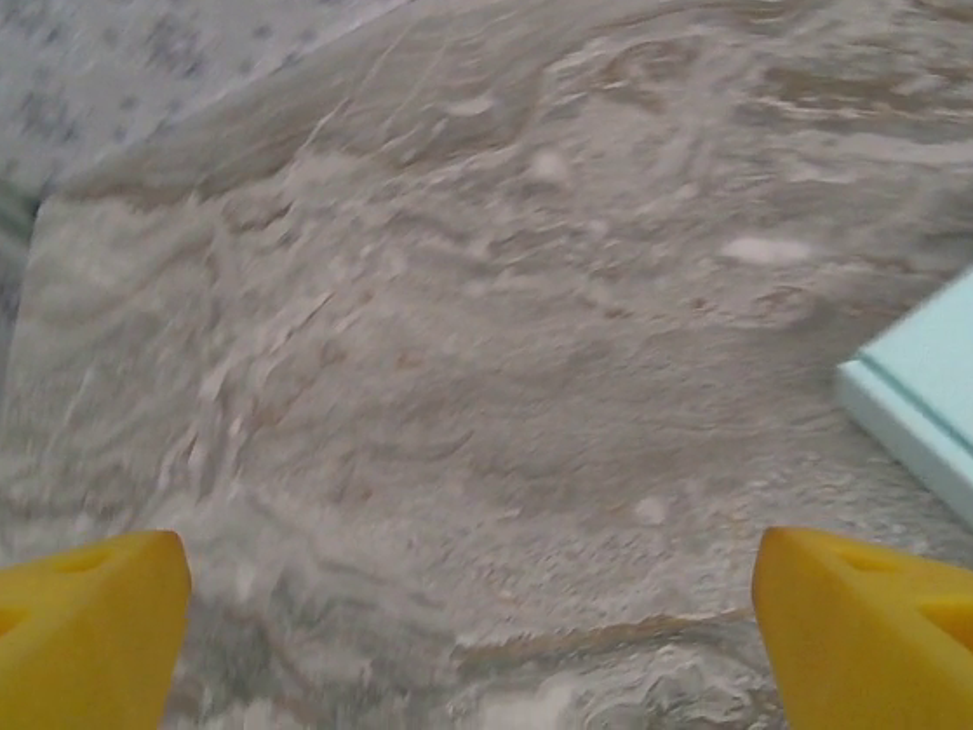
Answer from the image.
fingertip approach distance the box at (x=937, y=434) (cm) = 8.8
fingertip-to-box at (x=937, y=434) lateral offset (cm) = right: 13.1
